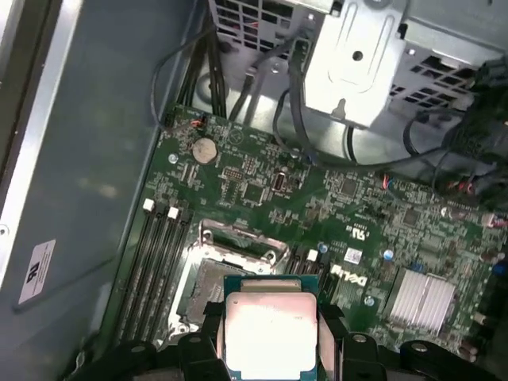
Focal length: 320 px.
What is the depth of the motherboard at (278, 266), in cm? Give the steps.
Actual size ≈ 31.1 cm
Endpoints: (133, 223), (480, 327)
Size in the image = sqrt((480 - 133)^2 + (327 - 223)^2) = 362 px
Distance = focal length * actual size / size in the image = 320 * 31.1 / 362 = 27.5 cm
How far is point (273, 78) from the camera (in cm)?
27.0
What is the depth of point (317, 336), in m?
0.14
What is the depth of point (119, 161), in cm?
20.6
